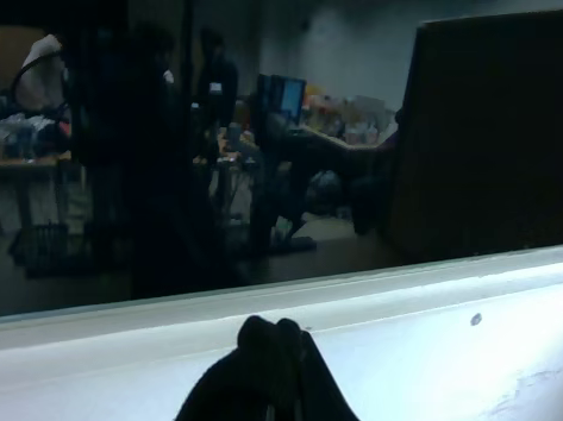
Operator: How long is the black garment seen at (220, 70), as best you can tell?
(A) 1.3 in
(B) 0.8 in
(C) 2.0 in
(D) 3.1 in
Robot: (C)
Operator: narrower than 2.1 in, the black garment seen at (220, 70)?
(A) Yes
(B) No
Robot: (A)
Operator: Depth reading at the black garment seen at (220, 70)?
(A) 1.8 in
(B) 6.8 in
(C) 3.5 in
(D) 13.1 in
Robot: (D)
